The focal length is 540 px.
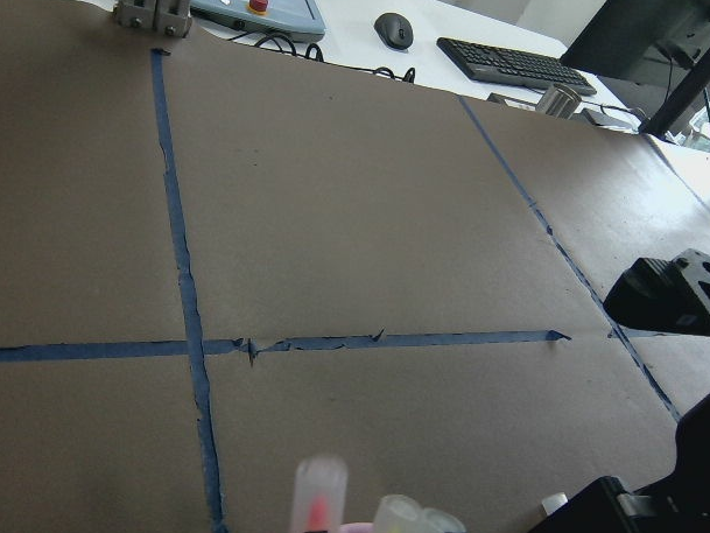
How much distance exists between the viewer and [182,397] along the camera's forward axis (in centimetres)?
30.4

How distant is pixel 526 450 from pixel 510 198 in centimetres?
31.7

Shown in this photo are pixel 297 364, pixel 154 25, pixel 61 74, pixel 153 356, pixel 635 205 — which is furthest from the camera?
pixel 635 205

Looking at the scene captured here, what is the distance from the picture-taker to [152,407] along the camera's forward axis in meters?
0.293

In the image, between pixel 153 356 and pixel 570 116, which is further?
pixel 570 116

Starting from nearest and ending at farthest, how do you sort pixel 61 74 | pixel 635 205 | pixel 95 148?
pixel 95 148 < pixel 61 74 < pixel 635 205

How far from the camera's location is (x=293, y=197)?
0.462 m

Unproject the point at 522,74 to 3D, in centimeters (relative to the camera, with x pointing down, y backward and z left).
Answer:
(-41.8, -118.6, -36.5)

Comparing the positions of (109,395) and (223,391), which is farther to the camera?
(223,391)

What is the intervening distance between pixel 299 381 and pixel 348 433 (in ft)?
0.144

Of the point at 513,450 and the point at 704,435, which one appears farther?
the point at 513,450

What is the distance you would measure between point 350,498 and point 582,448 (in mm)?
193

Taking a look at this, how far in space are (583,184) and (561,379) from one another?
0.365 meters

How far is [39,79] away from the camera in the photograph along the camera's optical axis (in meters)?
0.438

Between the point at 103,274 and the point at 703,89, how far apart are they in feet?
3.629

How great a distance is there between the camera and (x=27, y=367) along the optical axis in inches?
11.08

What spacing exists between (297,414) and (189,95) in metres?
0.329

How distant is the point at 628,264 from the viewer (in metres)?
0.614

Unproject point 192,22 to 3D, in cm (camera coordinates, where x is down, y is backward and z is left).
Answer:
(-26.3, -58.5, 17.5)

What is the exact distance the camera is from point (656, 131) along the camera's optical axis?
1069 millimetres

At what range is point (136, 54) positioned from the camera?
0.516 m

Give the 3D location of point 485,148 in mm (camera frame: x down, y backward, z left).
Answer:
(-145, -673, -161)

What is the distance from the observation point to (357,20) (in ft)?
3.532
